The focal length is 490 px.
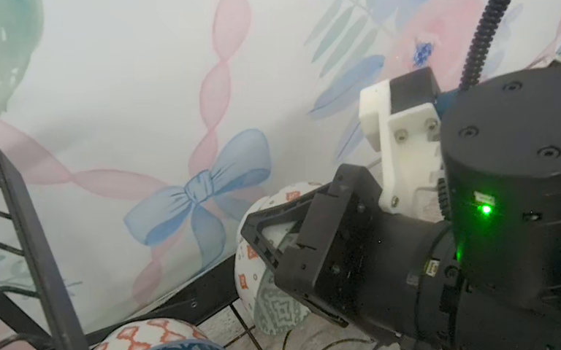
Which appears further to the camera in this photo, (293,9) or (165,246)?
(165,246)

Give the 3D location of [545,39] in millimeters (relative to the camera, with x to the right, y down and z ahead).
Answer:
(317, -148, 586)

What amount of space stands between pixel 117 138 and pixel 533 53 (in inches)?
19.09

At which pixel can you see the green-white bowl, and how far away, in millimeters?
(264, 304), 337 millimeters

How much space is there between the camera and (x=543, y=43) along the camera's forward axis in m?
0.588

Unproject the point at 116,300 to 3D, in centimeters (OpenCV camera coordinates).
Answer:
(-15.5, 11.4, 46.7)

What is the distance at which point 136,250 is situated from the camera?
0.450 metres

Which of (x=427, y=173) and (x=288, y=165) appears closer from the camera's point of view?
(x=427, y=173)

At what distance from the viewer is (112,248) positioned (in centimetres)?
43.5

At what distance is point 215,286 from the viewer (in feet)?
1.315

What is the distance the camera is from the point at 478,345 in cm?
19.8

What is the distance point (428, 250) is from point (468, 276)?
50 millimetres

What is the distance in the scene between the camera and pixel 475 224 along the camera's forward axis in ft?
0.502

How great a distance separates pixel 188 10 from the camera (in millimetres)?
362

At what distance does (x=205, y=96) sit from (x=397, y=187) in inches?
7.82

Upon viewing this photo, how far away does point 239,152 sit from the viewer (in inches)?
17.74

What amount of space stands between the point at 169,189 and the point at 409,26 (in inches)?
10.37

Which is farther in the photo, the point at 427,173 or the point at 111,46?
the point at 111,46
